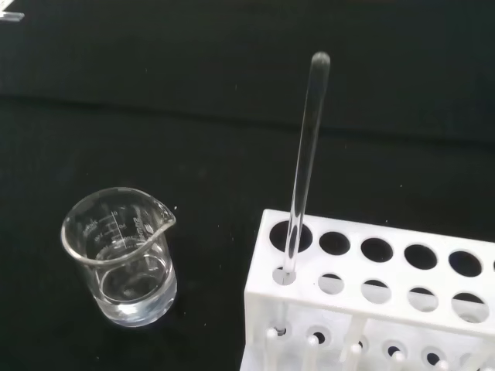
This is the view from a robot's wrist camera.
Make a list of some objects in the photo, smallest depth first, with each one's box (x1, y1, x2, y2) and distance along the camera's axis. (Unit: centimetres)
glass stirring rod: [275, 52, 330, 334], 19.7 cm
white test tube rack: [241, 210, 495, 371], 29.9 cm
clear glass beaker: [61, 187, 177, 327], 38.6 cm

